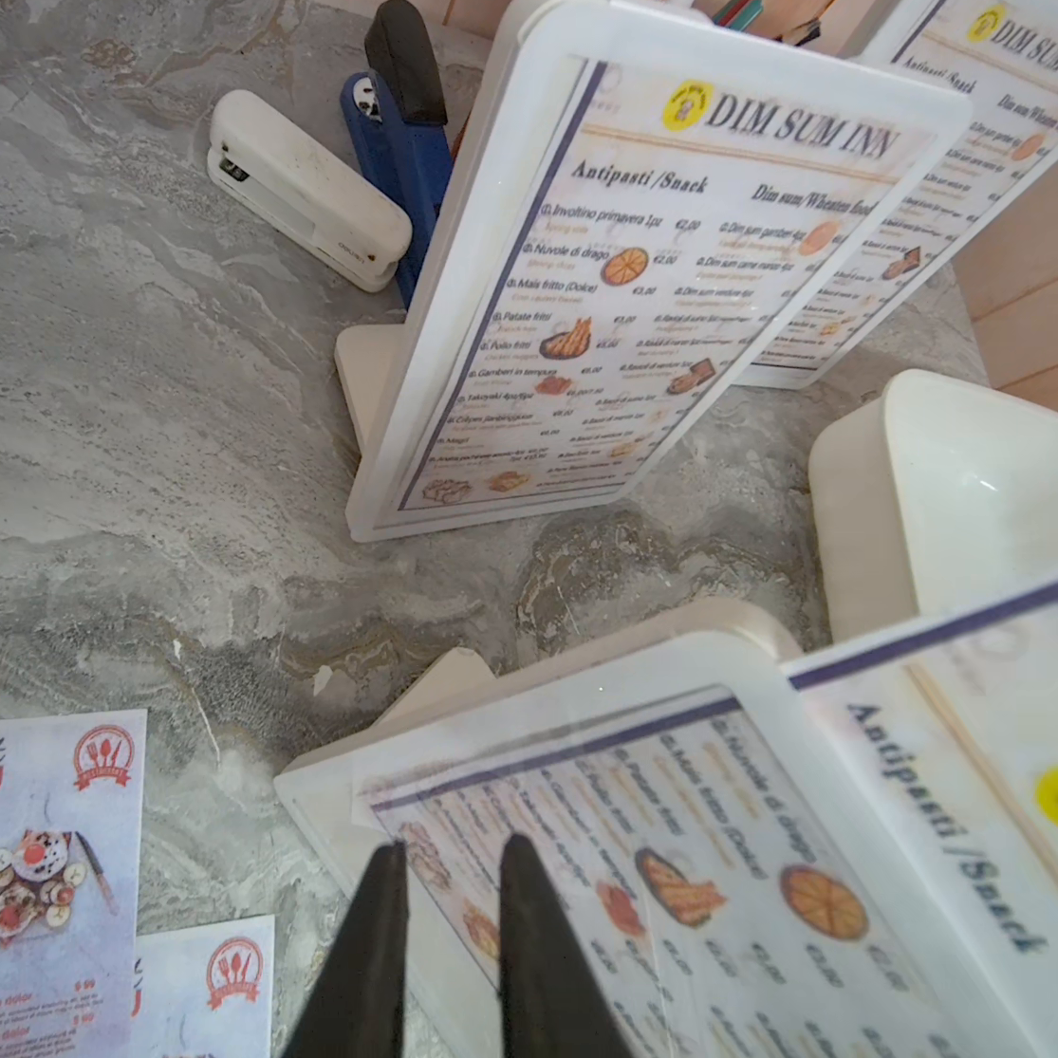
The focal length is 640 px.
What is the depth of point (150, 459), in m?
0.279
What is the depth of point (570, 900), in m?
0.153
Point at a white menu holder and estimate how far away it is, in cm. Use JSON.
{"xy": [681, 164], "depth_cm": 17.5}
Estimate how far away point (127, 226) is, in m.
0.302
